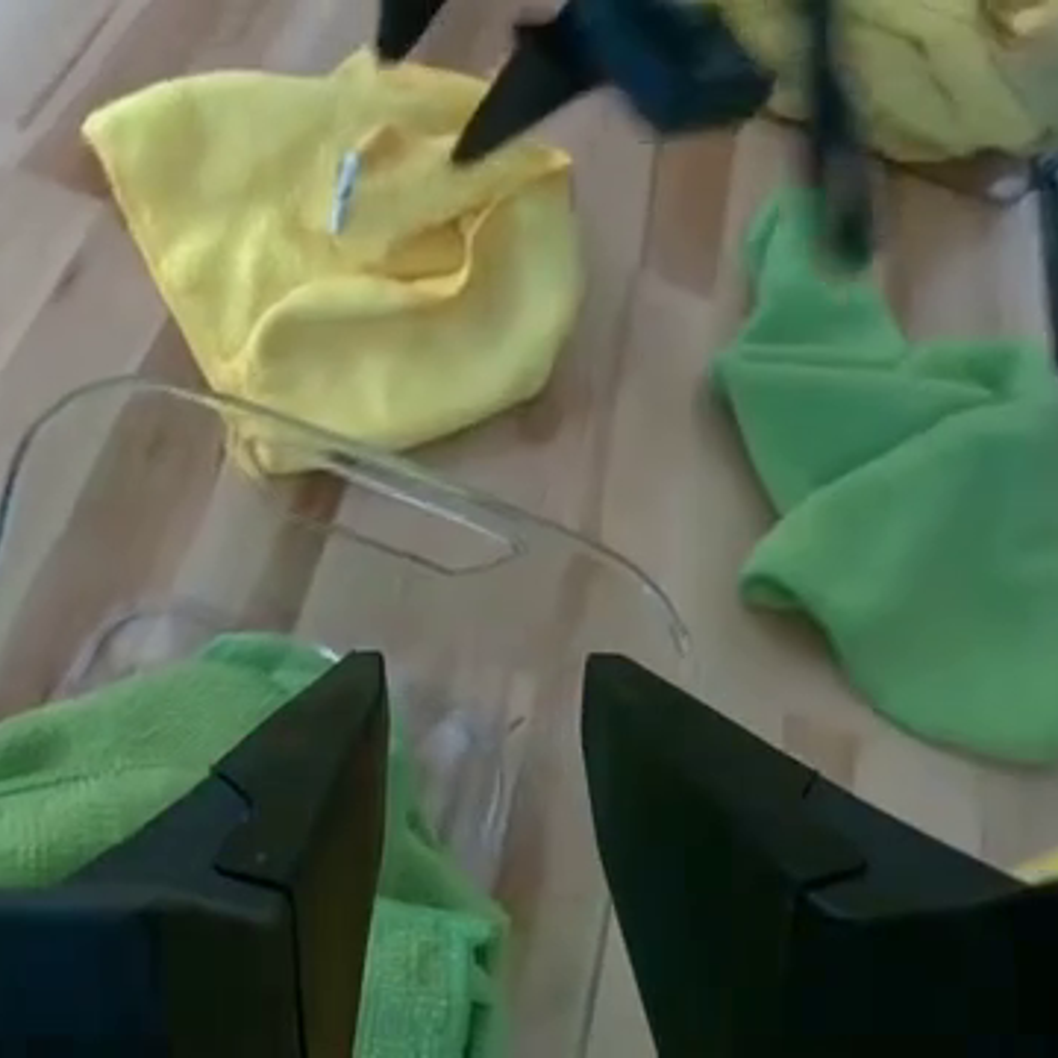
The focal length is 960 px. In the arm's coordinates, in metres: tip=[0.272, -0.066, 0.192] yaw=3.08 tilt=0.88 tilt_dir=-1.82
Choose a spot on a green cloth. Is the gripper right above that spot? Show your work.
Green cloth: at (915, 439)
Spot straight below the gripper: (294, 931)
Offset right in the picture ≈ 0.226 m
Offset up in the picture ≈ 0.179 m
Picture right, in the arm's axes = (cos(yaw), sin(yaw)) = (cos(3.08), sin(3.08)) = (-0.998, 0.062)
Picture up, in the arm's axes = (-sin(yaw), cos(yaw)) = (-0.062, -0.998)
Move = offset right × picture right + offset up × picture up = 0.226 × (-0.998, 0.062) + 0.179 × (-0.062, -0.998) = (-0.237, -0.165) m
Goal = tip + move = (0.272, -0.066) + (-0.237, -0.165) = (0.035, -0.231) m
Distance to move = √((-0.237)² + (-0.165)²) = 0.289 m
Lined up (within 0.02 m)? 0.289 ≥ 0.02, so no
